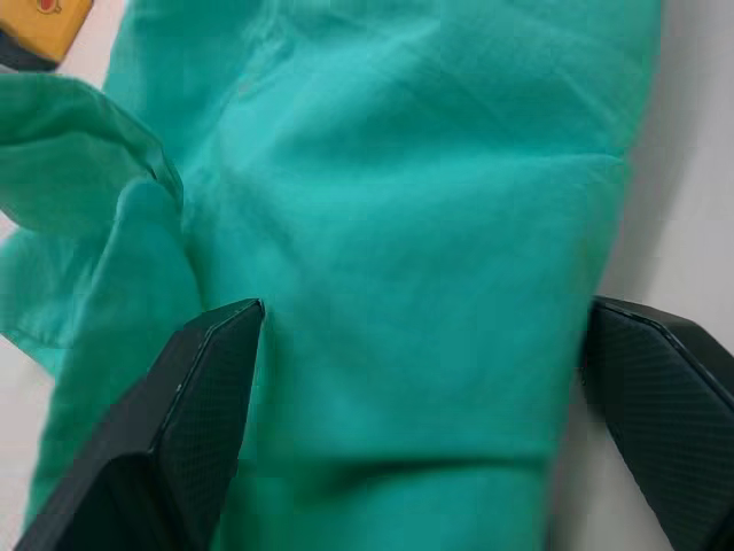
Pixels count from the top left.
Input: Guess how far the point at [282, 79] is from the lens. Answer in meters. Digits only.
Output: 0.132
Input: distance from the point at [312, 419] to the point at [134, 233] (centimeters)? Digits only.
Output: 6.0
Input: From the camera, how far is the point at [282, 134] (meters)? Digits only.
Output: 0.114
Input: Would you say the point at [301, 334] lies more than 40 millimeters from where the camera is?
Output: yep
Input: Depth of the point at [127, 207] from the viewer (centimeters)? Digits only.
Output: 10.5
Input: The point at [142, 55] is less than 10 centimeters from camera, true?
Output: nope
